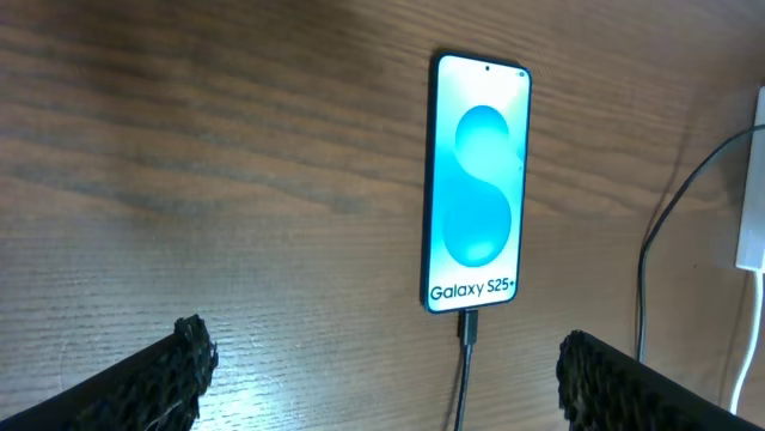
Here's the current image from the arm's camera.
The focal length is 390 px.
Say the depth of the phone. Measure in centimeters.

~23.9 cm.

